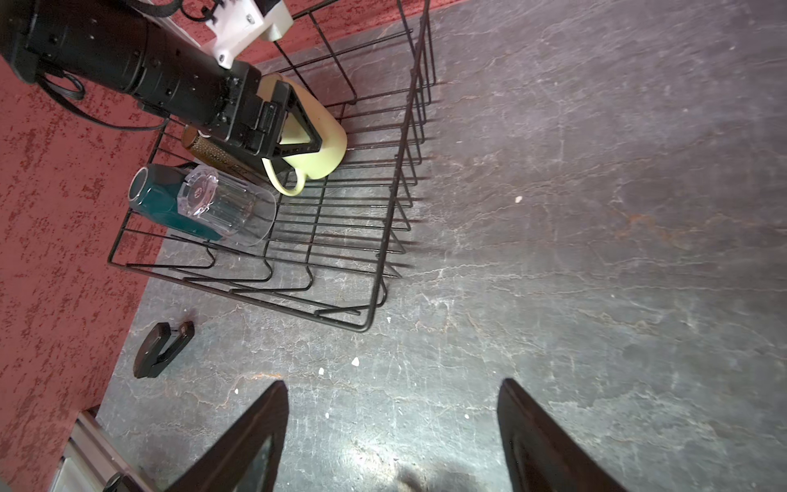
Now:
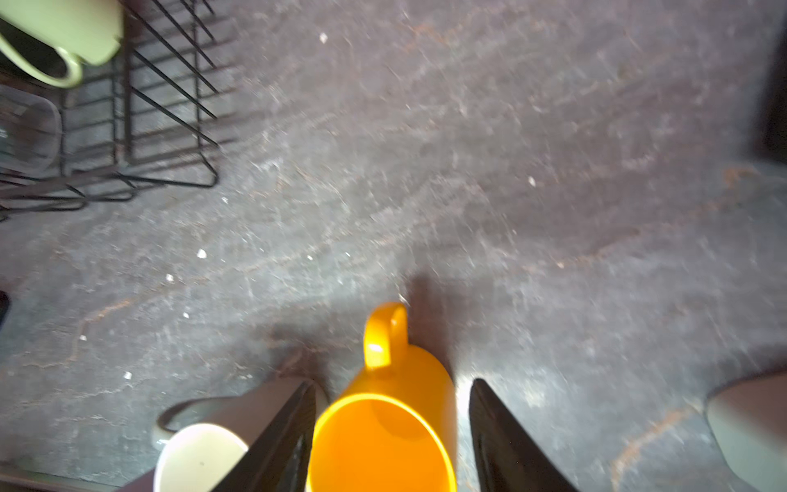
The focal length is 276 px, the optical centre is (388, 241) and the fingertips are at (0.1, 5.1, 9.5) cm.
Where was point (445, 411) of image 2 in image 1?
out of view
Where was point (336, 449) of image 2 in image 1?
out of view
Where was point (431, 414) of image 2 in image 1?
out of view
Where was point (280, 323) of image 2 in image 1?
[419, 473]
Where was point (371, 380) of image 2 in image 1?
out of view
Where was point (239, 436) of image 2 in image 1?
out of view
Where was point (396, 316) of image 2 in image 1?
out of view
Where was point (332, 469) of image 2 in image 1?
out of view
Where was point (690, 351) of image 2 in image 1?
out of view
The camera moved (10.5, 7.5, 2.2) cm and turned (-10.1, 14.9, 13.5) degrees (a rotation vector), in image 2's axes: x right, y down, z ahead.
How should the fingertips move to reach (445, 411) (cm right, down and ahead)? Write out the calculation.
In image 1: out of view, so can't triangulate
Depth ≈ 16.7 cm
Right of the camera ≈ 3.4 cm
Down from the camera ≈ 9.6 cm
From the fingertips = (right, down, depth) − fingertips = (3.4, 9.6, 16.7) − (0.1, 5.1, 9.5) = (3.3, 4.5, 7.2) cm
Between the fingers? no
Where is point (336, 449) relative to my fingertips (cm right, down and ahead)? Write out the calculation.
In image 1: out of view, so can't triangulate
Depth ≈ 17.4 cm
Right of the camera ≈ -3.3 cm
Down from the camera ≈ 12.2 cm
From the fingertips = (right, down, depth) − fingertips = (-3.3, 12.2, 17.4) − (0.1, 5.1, 9.5) = (-3.4, 7.1, 7.9) cm
Between the fingers? no
